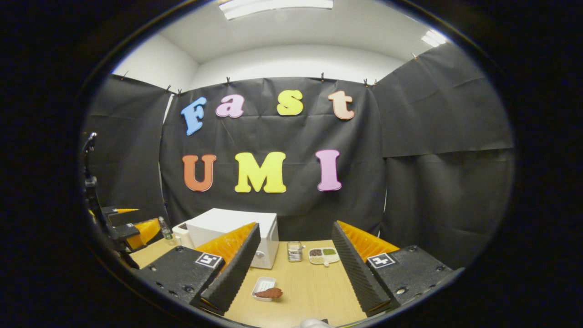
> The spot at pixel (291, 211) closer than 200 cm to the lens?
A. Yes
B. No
A. Yes
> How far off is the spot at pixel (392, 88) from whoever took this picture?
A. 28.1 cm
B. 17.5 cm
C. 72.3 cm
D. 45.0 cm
C. 72.3 cm
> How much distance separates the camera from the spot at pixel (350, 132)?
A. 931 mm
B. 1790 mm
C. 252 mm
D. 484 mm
A. 931 mm
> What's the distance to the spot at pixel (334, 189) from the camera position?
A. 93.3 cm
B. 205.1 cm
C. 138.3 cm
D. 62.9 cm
A. 93.3 cm
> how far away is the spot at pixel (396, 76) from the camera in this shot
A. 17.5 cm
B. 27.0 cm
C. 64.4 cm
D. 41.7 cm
C. 64.4 cm
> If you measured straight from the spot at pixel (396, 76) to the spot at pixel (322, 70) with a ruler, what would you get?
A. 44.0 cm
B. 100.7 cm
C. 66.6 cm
C. 66.6 cm
